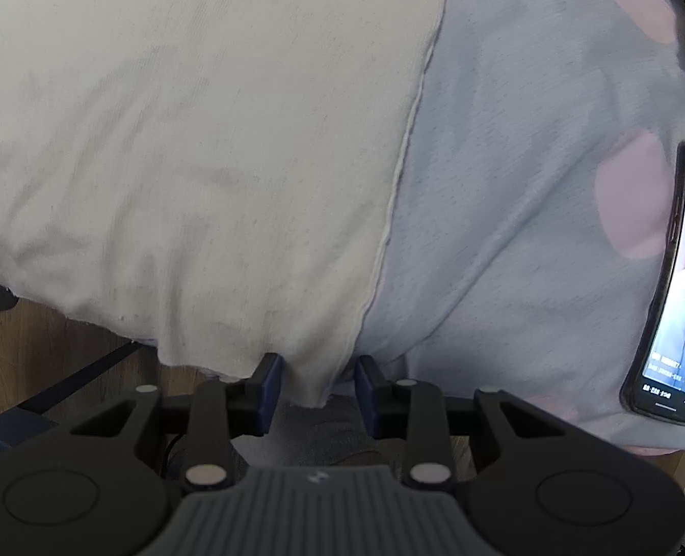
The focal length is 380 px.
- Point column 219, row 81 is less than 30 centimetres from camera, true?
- Yes
